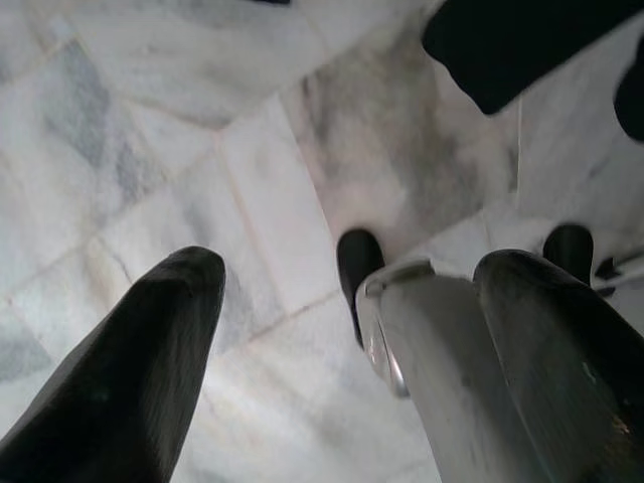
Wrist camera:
1. depth from camera for the surface at (137, 253)
Approx. 0.646 m.
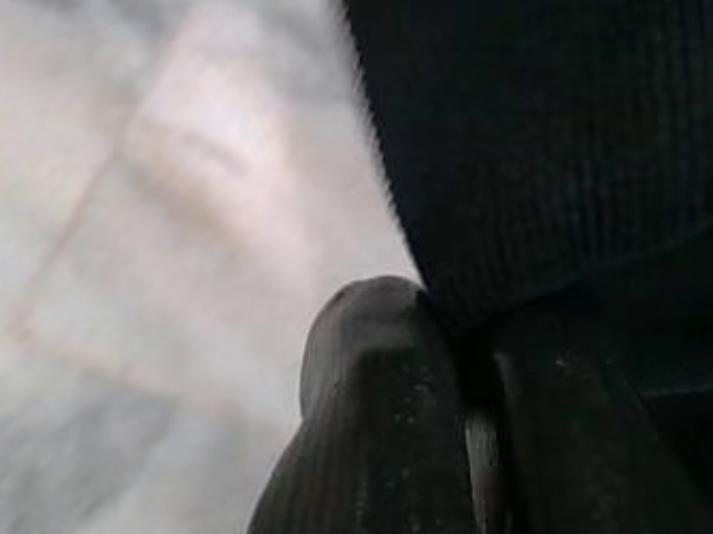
2. depth from camera for the surface at (20, 381)
Approx. 0.633 m.
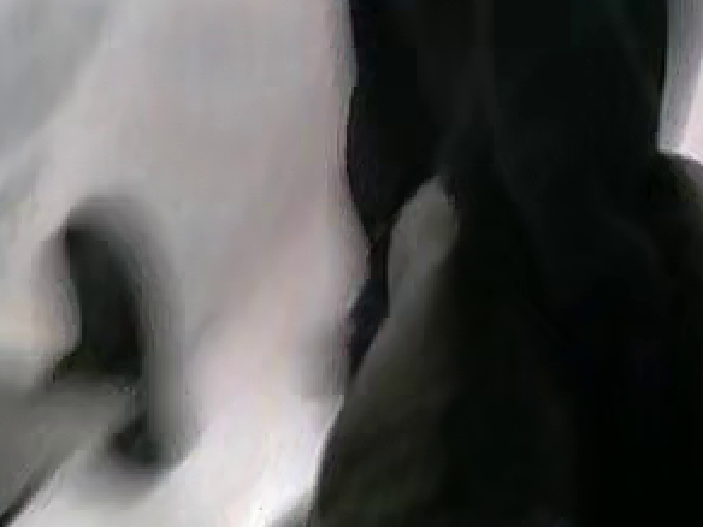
3. depth from camera for the surface at (514, 268)
Approx. 0.068 m.
